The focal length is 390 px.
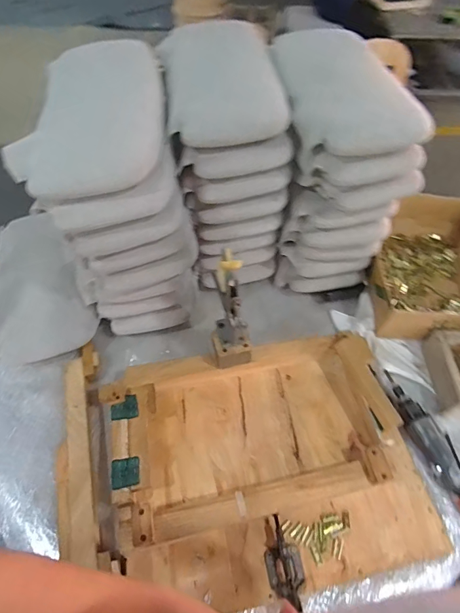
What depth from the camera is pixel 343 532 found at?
0.652 meters

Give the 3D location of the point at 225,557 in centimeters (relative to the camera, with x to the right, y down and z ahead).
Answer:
(-0.7, 40.7, 63.1)

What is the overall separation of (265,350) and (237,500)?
28.5cm

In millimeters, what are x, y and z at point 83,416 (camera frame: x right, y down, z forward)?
(-281, 212, 747)

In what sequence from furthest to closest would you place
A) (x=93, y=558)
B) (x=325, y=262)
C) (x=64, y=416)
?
(x=325, y=262)
(x=64, y=416)
(x=93, y=558)

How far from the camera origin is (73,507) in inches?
25.93

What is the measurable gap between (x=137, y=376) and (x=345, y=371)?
0.427 meters

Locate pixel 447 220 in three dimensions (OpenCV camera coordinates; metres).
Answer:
(0.605, -0.239, 1.078)

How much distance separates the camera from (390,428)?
718 mm

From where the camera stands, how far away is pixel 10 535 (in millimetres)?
673

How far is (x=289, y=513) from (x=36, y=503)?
448 millimetres

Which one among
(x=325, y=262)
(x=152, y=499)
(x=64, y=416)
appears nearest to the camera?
(x=152, y=499)

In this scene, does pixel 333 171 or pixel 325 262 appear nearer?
pixel 333 171

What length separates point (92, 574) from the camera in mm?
400

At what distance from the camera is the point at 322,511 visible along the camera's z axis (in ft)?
2.190

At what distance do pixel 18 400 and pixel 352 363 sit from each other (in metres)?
0.693

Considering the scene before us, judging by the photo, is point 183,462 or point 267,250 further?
point 267,250

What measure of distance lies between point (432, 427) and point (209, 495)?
0.441 metres

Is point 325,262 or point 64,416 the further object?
point 325,262

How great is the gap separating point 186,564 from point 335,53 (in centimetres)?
105.0

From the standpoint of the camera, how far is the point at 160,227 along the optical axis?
67.9 centimetres

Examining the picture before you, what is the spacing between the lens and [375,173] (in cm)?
70.6

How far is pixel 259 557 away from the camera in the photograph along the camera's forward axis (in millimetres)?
628
